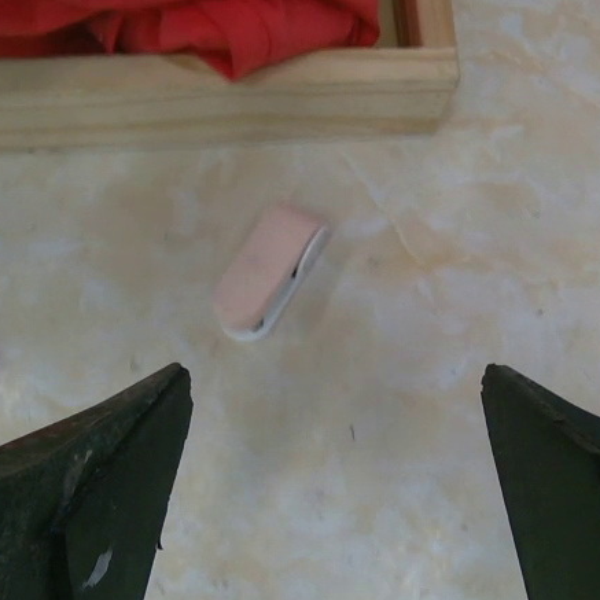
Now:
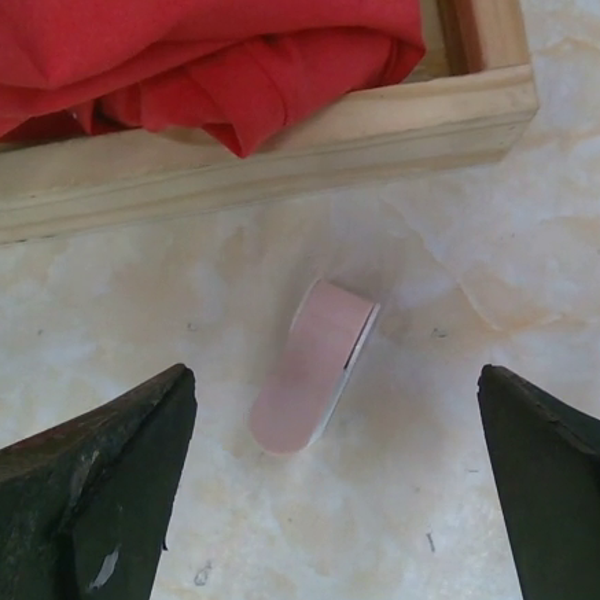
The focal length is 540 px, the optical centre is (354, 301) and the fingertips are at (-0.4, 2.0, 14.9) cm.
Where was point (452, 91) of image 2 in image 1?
[396, 58]
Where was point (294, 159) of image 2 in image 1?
[271, 98]
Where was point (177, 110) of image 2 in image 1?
[190, 31]
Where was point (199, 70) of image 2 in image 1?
[209, 4]
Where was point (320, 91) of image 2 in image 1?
[297, 39]
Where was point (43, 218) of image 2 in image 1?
[57, 126]
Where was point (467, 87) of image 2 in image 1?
[407, 57]
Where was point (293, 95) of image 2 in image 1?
[276, 36]
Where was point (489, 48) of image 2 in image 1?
[426, 36]
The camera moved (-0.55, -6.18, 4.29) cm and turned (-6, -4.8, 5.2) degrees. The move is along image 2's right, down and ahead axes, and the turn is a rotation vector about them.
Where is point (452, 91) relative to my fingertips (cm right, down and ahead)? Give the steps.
Same point in image 1: (396, 58)
Lens distortion: small
With the camera's turn undone = (396, 58) rotated by (6, 4.8, -5.2) degrees = (419, -21)
Disparity in y = -21 - 91 = -112 px
Pixels from centre = -21 - 301 = -322 px
Depth = (focal length * move down - pixels from centre * move ahead) / disparity = (540 * (-6.18) - (-322) * 4.29) / (-112) = (-3337.2 - (-1381.38)) / (-112) = -1955.82 / (-112) = 17.5 cm
Right of the camera = (x - centre x) * depth / focal length = (452 - 354) * 17.5 / 540 = 3.2 cm
Down from the camera = (y - centre y) * depth / focal length = (91 - 301) * 17.5 / 540 = -6.8 cm
Offset = (right, down, depth) - fingertips = (3.2, -6.8, 17.5) - (-0.4, 2.0, 14.9) = (3.6, -8.8, 2.6) cm
Between the fingers? no
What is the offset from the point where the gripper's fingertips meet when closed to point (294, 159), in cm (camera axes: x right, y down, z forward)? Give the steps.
Same point in image 1: (271, 98)
Lens distortion: small
With the camera's turn undone = (271, 98) rotated by (6, 4.8, -5.2) degrees = (293, 40)
Disparity in y = 40 - 159 = -119 px
Pixels from centre = 40 - 301 = -261 px
Depth = (focal length * move down - pixels from centre * move ahead) / disparity = (540 * (-6.18) - (-261) * 4.29) / (-119) = (-3337.2 - (-1119.69)) / (-119) = -2217.51 / (-119) = 18.6 cm
Right of the camera = (x - centre x) * depth / focal length = (294 - 354) * 18.6 / 540 = -2.1 cm
Down from the camera = (y - centre y) * depth / focal length = (159 - 301) * 18.6 / 540 = -4.9 cm
Offset = (right, down, depth) - fingertips = (-2.1, -4.9, 18.6) - (-0.4, 2.0, 14.9) = (-1.7, -6.9, 3.7) cm
Between the fingers? no
